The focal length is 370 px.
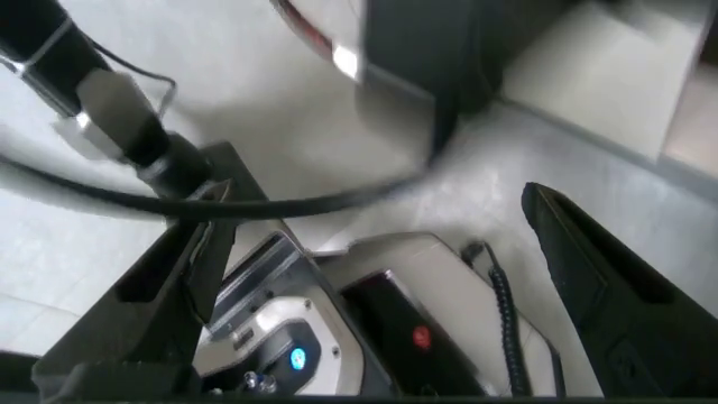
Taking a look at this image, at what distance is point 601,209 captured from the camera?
729 mm

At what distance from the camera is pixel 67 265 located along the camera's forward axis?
0.688 metres

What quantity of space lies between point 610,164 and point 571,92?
0.791 ft

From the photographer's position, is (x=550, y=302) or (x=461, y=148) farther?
(x=461, y=148)

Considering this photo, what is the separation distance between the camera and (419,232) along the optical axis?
3.073 feet

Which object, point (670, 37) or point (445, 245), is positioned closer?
point (670, 37)

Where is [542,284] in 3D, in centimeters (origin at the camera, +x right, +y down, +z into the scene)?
(36.0, 16.4, 72.2)

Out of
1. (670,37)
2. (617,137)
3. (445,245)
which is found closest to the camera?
(670,37)

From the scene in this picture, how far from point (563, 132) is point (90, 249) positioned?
1.013m

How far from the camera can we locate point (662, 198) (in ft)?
2.225

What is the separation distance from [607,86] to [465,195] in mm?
401

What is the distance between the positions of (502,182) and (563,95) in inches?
10.52

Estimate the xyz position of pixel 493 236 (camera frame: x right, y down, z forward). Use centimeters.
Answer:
(29.7, 7.8, 81.8)

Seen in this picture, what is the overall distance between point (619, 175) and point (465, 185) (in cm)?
31.5

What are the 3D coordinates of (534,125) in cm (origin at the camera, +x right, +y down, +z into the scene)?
(42.0, -18.3, 87.9)

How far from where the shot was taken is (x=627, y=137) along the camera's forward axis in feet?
1.910

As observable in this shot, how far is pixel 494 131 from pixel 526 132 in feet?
0.259

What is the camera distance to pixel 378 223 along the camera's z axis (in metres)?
1.005

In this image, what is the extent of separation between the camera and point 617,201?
720 mm

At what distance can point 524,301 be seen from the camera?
720 mm

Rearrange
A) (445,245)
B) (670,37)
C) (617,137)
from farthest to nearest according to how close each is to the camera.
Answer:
(445,245) > (617,137) > (670,37)

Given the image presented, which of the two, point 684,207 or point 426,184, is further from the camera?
point 426,184

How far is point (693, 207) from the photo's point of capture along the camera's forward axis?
644 millimetres
